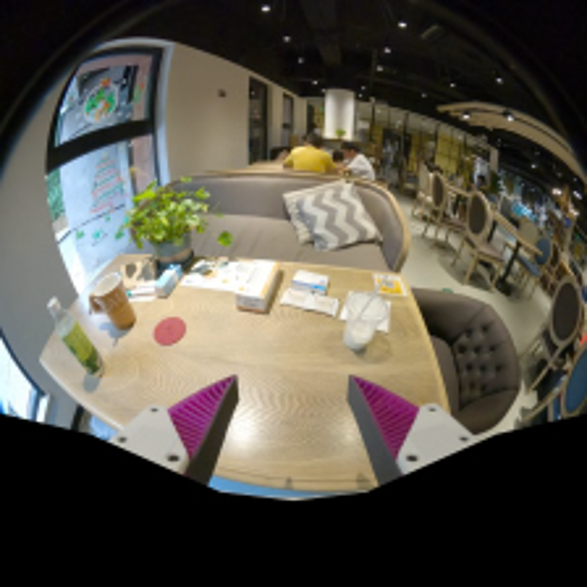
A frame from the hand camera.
Operator: Is the surface at <452, 239> further back in the scene than the light wooden table at <263, 368>?
A: No
B: Yes
Robot: B
Operator: Is the grey sofa at <263, 210> further back in the scene than the red coaster at <171, 331>?
A: No
B: Yes
Robot: B
Operator: Is the potted plant at <169, 216> further back in the scene than the surface at <297, 344>?
A: Yes
B: No
Robot: A
Operator: Is the surface at <150, 137> further back in the scene than the surface at <239, 127>?
A: Yes
B: No
Robot: B
